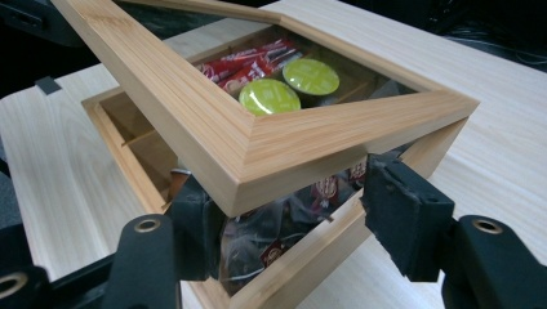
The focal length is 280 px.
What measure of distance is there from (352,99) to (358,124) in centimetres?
15.0

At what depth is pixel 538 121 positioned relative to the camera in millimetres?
323

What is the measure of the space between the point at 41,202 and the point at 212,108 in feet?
0.886

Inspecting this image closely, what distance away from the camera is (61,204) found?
10.24 inches

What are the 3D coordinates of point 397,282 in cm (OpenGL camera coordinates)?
(9.3, -9.6, -20.7)

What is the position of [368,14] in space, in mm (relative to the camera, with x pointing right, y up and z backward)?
(181, 265, -529)

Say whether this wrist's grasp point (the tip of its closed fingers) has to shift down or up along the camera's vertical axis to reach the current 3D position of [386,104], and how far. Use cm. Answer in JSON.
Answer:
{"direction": "up", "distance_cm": 3.5}

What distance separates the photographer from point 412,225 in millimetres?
72

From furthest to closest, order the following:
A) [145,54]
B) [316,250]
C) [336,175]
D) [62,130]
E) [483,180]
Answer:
[62,130] → [483,180] → [336,175] → [316,250] → [145,54]

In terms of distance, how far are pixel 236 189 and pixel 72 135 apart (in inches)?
13.42

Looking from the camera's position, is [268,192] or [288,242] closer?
[268,192]

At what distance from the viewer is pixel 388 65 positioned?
254 mm

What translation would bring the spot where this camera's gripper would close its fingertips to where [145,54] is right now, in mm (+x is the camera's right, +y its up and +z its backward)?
(-62, 48, -3)

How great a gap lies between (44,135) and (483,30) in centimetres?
234.6

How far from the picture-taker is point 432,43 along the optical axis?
452mm

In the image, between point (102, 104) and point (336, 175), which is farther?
point (102, 104)

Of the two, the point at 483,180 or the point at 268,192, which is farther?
the point at 483,180

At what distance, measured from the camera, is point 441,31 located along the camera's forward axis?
1.693 meters

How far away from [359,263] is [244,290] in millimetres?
119

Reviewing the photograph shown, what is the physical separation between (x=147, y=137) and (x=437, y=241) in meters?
0.200

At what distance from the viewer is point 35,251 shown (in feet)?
0.754

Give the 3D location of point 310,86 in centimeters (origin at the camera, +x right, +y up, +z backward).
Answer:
(3.3, 6.0, -24.9)

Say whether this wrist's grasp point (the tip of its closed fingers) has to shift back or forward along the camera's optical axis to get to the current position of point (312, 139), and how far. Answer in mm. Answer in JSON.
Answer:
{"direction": "back", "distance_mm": 24}

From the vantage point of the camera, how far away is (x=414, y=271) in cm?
7.3

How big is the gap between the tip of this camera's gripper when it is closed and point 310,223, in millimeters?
95

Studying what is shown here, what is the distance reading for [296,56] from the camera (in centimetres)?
28.3

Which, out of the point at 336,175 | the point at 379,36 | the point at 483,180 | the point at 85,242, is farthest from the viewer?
the point at 379,36
